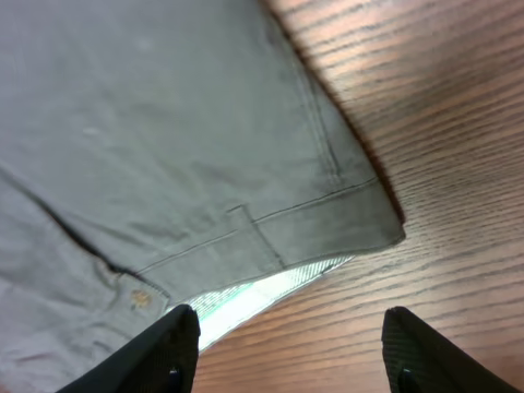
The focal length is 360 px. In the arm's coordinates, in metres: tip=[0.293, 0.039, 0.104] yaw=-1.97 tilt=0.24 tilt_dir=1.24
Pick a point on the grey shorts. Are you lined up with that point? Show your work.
Grey shorts: pixel (159, 175)
Where the gripper would land: (339, 174)
Offset right in the image ≈ -0.116 m
Offset up in the image ≈ -0.015 m
Image right, in the arm's axes = (cos(yaw), sin(yaw)) = (cos(-1.97), sin(-1.97)) = (-0.389, -0.921)
Image up, in the arm's axes = (-sin(yaw), cos(yaw)) = (0.921, -0.389)
Move = offset right * image right + offset up * image up = -0.116 * (-0.389, -0.921) + (-0.015) * (0.921, -0.389) = (0.031, 0.113) m
Goal = tip + move = (0.293, 0.039) + (0.031, 0.113) = (0.324, 0.152) m
Length of the move = sqrt(0.031^2 + 0.113^2) = 0.117 m
Lined up (within 0.02 m)? 0.117 >= 0.02, so no
